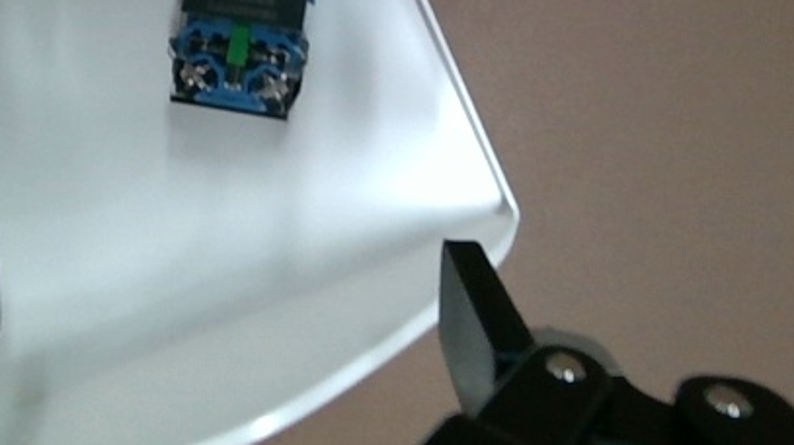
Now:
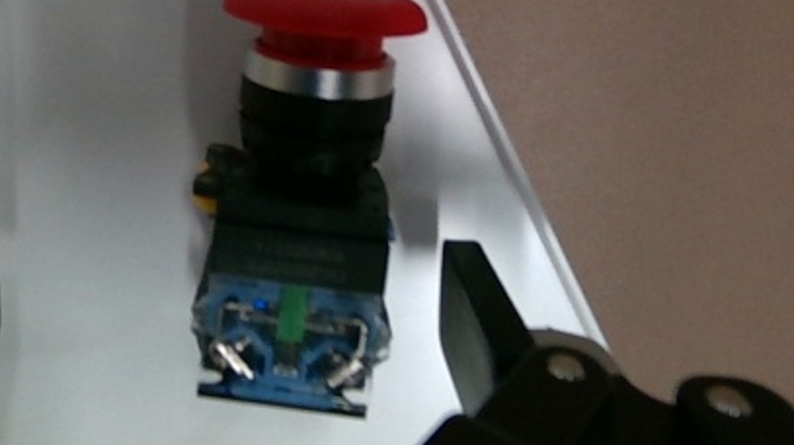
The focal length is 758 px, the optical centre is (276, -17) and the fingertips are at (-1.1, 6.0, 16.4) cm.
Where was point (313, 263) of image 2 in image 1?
[254, 5]
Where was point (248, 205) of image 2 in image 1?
out of view
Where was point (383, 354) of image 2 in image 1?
[299, 75]
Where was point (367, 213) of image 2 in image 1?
out of view
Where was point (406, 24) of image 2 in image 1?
out of view
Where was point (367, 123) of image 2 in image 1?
out of view
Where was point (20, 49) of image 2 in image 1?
out of view
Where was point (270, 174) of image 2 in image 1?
out of view
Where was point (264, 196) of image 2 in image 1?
out of view
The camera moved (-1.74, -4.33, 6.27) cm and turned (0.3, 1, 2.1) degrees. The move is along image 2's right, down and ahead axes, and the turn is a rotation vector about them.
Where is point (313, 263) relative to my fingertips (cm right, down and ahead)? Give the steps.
Same point in image 1: (254, 5)
Lens distortion: small
With the camera's turn undone = (254, 5) rotated by (-0.3, -1, -2.1) degrees = (242, 10)
Shift in y = 10 - 263 = -253 px
Pixels from centre = 10 - (-17) = 27 px
Depth = (focal length × move down - pixels from centre × move ahead) / shift = (758 × (-4.33) - 27 × 6.27) / (-253) = (-3282.14 - 169.29) / (-253) = -3451.43 / (-253) = 13.6 cm
Right of the camera = (x - centre x) × depth / focal length = (313 - 276) × 13.6 / 758 = 0.7 cm
Down from the camera = (y - centre y) × depth / focal length = (263 - (-17)) × 13.6 / 758 = 5.0 cm
From the fingertips = (right, down, depth) - fingertips = (0.7, 5.0, 13.6) - (-1.1, 6.0, 16.4) = (1.8, -1.0, -2.8) cm
Between the fingers? maybe
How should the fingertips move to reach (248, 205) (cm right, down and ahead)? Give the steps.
Same point in image 1: out of view, so can't triangulate
Estimated depth ≈ 14.4 cm
Right of the camera = (x - centre x) × depth / focal length = (248 - 276) × 14.4 / 758 = -0.5 cm
Down from the camera = (y - centre y) × depth / focal length = (205 - (-17)) × 14.4 / 758 = 4.2 cm
From the fingertips = (right, down, depth) - fingertips = (-0.5, 4.2, 14.4) - (-1.1, 6.0, 16.4) = (0.6, -1.8, -2.0) cm
Between the fingers? no
